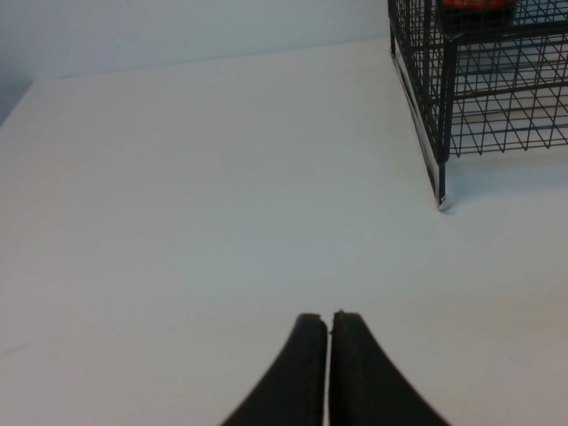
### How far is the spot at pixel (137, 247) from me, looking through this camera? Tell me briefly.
Looking through the camera, the spot at pixel (137, 247) is about 0.366 metres away.

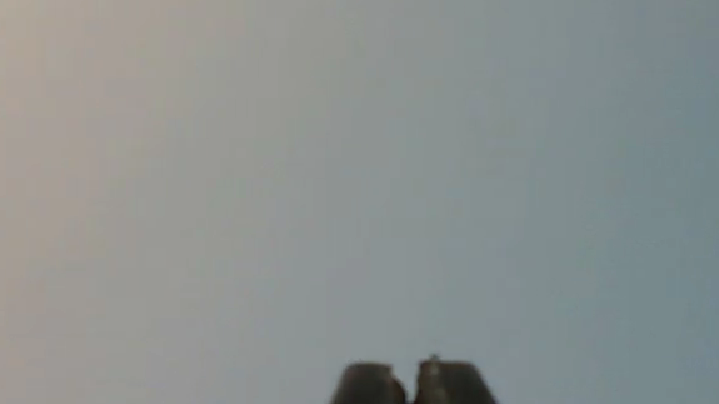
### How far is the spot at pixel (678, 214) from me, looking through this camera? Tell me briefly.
Looking through the camera, the spot at pixel (678, 214) is about 0.626 metres away.

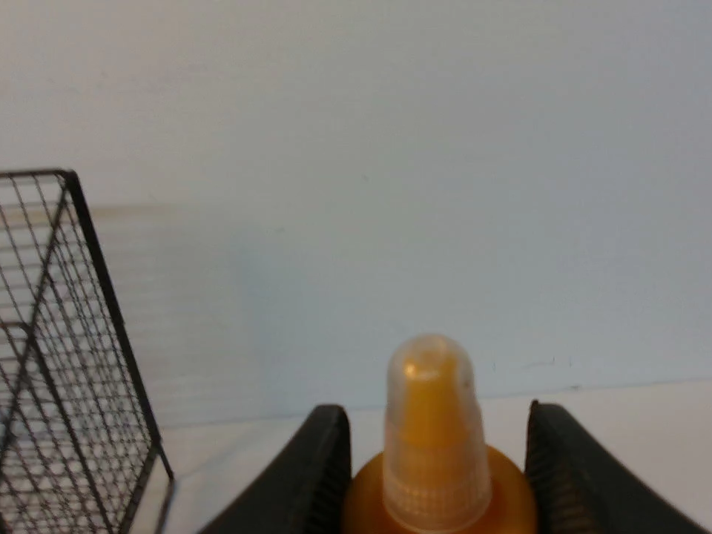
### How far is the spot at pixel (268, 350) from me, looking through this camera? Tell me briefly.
Looking through the camera, the spot at pixel (268, 350) is about 0.541 metres away.

